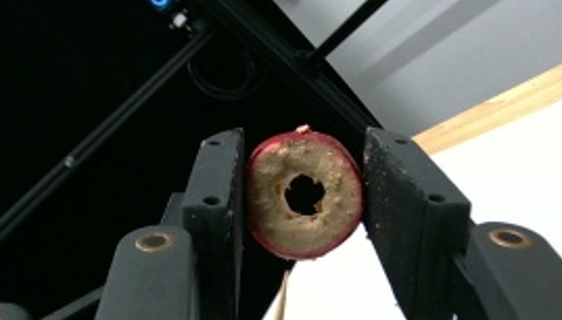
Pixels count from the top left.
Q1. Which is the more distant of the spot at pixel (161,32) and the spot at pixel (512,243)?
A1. spot at pixel (161,32)

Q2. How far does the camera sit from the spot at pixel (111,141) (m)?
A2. 1.28

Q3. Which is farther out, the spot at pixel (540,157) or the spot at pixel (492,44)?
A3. spot at pixel (492,44)

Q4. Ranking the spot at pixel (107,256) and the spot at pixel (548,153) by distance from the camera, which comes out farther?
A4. spot at pixel (107,256)

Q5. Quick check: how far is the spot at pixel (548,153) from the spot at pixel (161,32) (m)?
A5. 1.35

